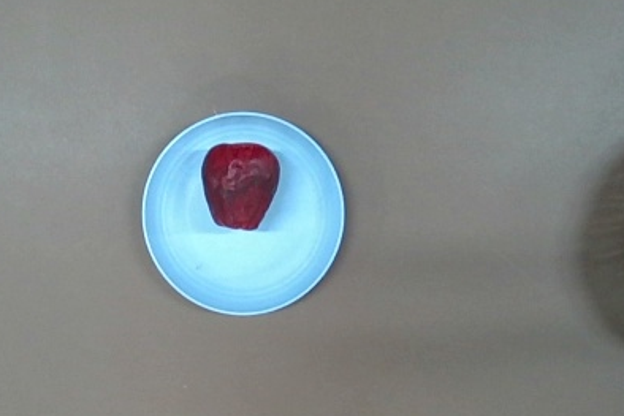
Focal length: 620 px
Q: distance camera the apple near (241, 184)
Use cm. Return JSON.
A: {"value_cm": 55.4}
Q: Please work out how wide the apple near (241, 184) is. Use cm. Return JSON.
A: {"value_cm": 6.7}
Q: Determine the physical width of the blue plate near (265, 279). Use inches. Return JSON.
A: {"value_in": 8.0}
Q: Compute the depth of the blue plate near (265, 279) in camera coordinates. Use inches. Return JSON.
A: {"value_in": 24.9}
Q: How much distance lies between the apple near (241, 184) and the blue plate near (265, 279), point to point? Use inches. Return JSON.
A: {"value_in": 4.6}
